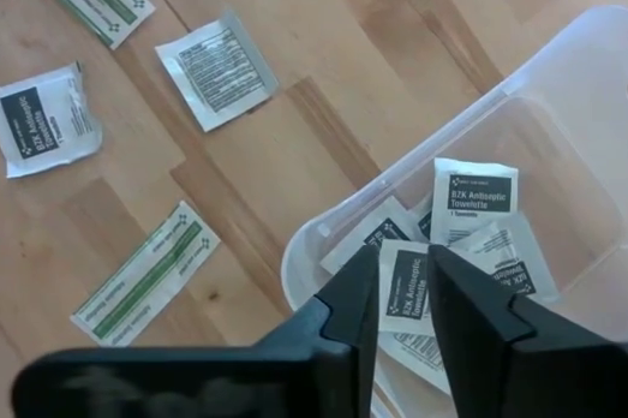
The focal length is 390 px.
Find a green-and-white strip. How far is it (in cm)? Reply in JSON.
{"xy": [137, 292], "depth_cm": 21.9}
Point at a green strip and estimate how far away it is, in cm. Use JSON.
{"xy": [155, 275], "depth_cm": 22.0}
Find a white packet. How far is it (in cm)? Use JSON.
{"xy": [48, 133], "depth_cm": 21.8}
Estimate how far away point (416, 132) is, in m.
0.241
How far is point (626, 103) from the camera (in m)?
0.205
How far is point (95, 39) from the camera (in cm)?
22.5
